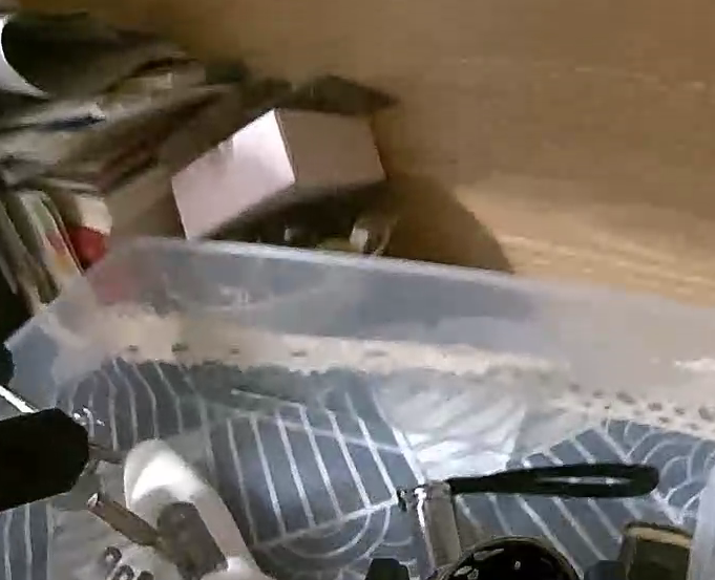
Question: Find the depth of the surface at [309, 323]. Answer in cm. Just the number.
Answer: 25.7

Question: Find the depth of the surface at [62, 473]. Answer in cm. Just the number.
Answer: 12.9

Question: Find the depth of the surface at [109, 431]. Answer in cm. Just the number.
Answer: 26.6

Question: Find the depth of the surface at [573, 420]. Answer in cm. Just the number.
Answer: 23.1

Question: Find the depth of the surface at [627, 505]. Answer in cm. Just the number.
Answer: 19.4

Question: Find the depth of the surface at [610, 477]. Answer in cm. Just the number.
Answer: 20.5

Question: quick q: the surface at [285, 50] under 60 centimetres from the cam? Reply YES or NO.
Answer: YES

